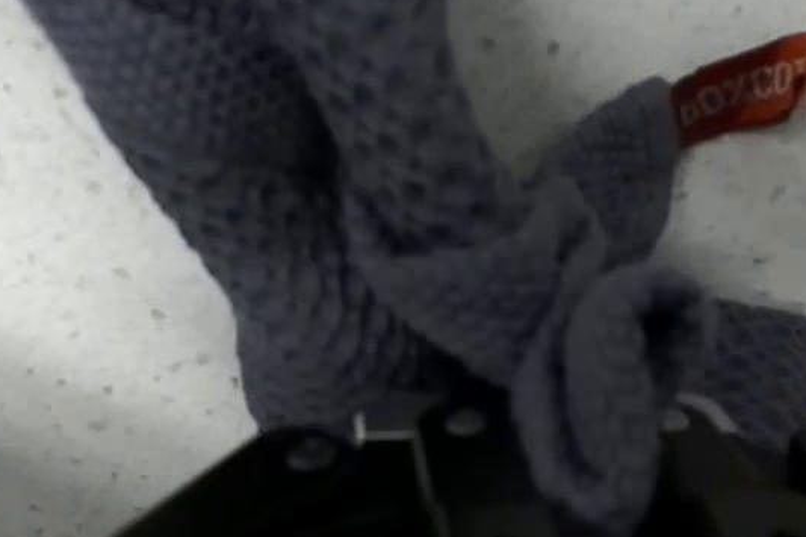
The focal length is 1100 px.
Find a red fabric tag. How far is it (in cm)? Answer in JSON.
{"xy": [747, 85], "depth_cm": 17.5}
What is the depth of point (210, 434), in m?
0.244
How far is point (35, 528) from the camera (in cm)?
27.3
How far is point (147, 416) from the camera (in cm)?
24.3
